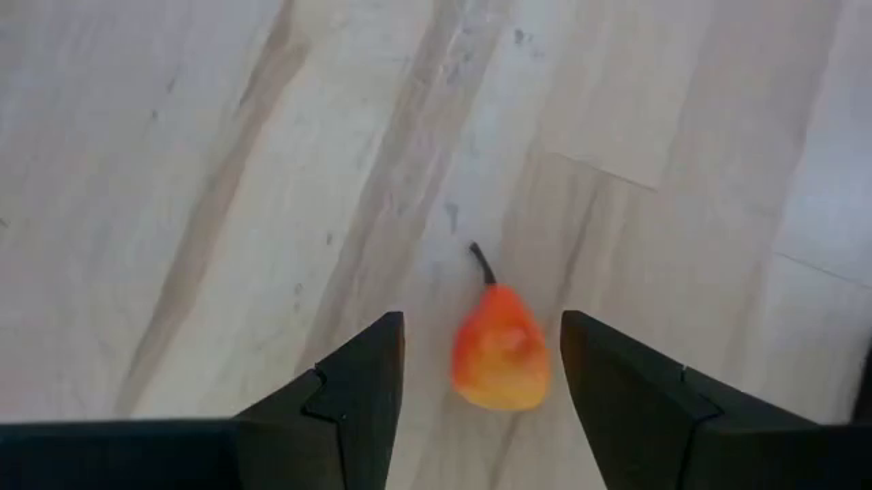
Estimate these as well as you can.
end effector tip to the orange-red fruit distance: 13 millimeters
